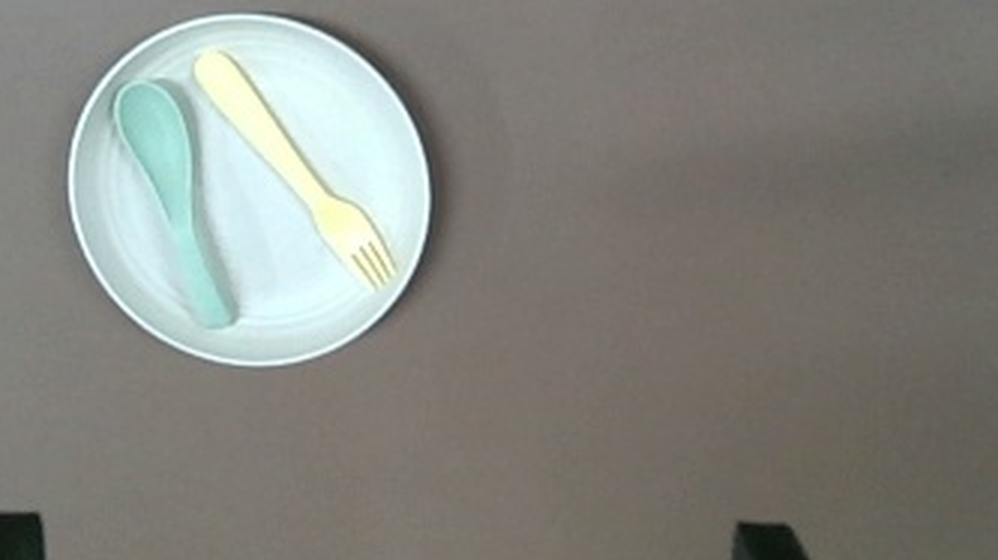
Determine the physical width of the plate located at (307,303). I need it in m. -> 0.200
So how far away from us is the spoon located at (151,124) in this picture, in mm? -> 638
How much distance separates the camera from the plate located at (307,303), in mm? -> 661
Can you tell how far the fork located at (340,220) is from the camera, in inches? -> 25.5
